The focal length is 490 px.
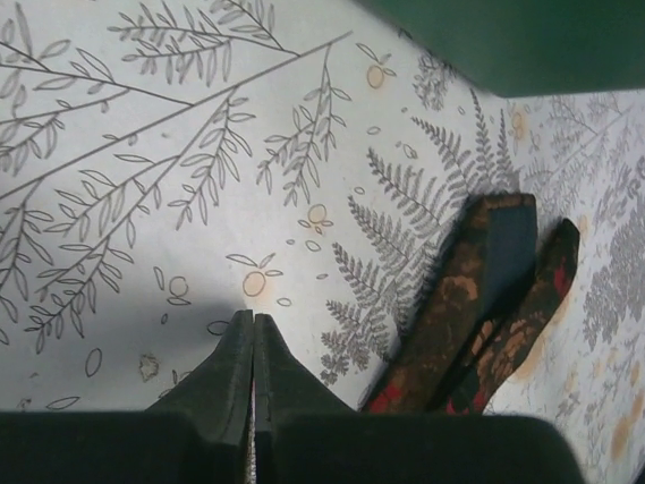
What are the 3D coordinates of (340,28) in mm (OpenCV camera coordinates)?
(6, -71, 168)

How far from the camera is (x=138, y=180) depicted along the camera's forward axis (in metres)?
0.123

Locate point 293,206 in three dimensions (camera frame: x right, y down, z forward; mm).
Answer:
(-10, -11, 161)

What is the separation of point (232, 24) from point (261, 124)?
2.9 centimetres

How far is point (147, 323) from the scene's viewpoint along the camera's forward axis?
12.8 centimetres

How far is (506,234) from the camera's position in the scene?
243 mm

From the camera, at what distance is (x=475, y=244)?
0.224 meters

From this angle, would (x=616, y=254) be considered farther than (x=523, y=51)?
Yes

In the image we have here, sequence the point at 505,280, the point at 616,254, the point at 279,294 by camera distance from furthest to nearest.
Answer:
the point at 616,254 > the point at 505,280 > the point at 279,294

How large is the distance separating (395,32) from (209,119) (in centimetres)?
8.9

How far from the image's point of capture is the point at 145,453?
0.099ft

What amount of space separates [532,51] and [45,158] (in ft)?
0.526

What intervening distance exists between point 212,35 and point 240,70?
13mm

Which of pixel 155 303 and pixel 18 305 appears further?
pixel 155 303

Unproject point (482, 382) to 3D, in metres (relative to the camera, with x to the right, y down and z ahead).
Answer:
(0.072, 0.064, 0.230)

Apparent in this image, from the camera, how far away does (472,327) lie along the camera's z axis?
229 mm

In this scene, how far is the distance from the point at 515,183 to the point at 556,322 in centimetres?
10.7

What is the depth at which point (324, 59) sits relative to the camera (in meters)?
0.164

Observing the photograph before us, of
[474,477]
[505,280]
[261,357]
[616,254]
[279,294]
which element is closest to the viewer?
[474,477]

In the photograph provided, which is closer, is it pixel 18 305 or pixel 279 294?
pixel 18 305

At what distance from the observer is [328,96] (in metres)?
0.167

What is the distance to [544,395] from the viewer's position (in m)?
0.318

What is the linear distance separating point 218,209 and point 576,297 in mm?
277
